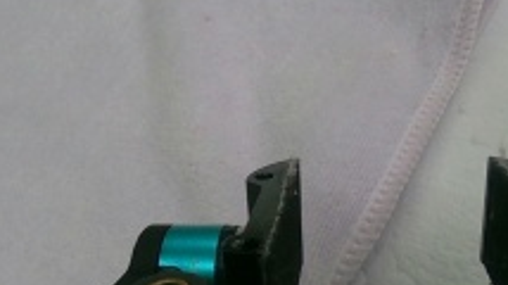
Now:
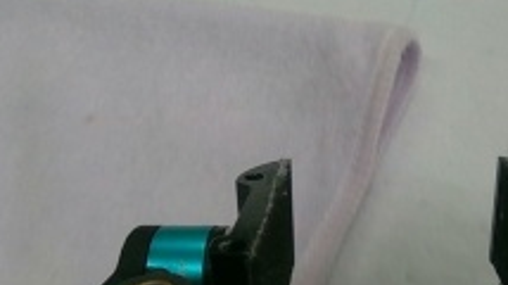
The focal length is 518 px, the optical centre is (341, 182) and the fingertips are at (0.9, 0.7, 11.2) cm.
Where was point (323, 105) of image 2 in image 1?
[423, 7]
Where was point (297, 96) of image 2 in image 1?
[398, 1]
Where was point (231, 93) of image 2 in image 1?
[333, 4]
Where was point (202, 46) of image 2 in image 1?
out of view
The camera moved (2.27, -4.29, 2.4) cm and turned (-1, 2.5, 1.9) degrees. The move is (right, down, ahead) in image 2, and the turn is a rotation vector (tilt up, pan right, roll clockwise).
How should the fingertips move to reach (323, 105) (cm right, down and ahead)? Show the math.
Match in image 1: (423, 7)
Lens distortion: small
Without the rotation = (423, 7) rotated by (1, -2.5, -1.9) degrees = (394, -4)
Parallax in y = -4 - 105 = -109 px
Pixels from centre = -4 - 182 = -186 px
Depth = (focal length * move down - pixels from centre * move ahead) / parallax = (518 * (-4.29) - (-186) * 2.4) / (-109) = (-2222.22 - (-446.4)) / (-109) = -1775.82 / (-109) = 16.3 cm
Right of the camera = (x - centre x) * depth / focal length = (323 - 341) * 16.3 / 518 = -0.6 cm
Down from the camera = (y - centre y) * depth / focal length = (105 - 182) * 16.3 / 518 = -2.4 cm
Offset = (right, down, depth) - fingertips = (-0.6, -2.4, 16.3) - (0.9, 0.7, 11.2) = (-1.5, -3.1, 5.1) cm
If I closed now, would that point be between the fingertips? no
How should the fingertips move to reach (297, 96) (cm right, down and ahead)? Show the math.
Match in image 1: (398, 1)
Lens distortion: small
Without the rotation = (398, 1) rotated by (1, -2.5, -1.9) degrees = (369, -10)
Parallax in y = -10 - 96 = -106 px
Pixels from centre = -10 - 182 = -192 px
Depth = (focal length * move down - pixels from centre * move ahead) / parallax = (518 * (-4.29) - (-192) * 2.4) / (-106) = (-2222.22 - (-460.8)) / (-106) = -1761.42 / (-106) = 16.6 cm
Right of the camera = (x - centre x) * depth / focal length = (297 - 341) * 16.6 / 518 = -1.4 cm
Down from the camera = (y - centre y) * depth / focal length = (96 - 182) * 16.6 / 518 = -2.8 cm
Offset = (right, down, depth) - fingertips = (-1.4, -2.8, 16.6) - (0.9, 0.7, 11.2) = (-2.3, -3.5, 5.4) cm
If I closed now, would that point be between the fingertips? no
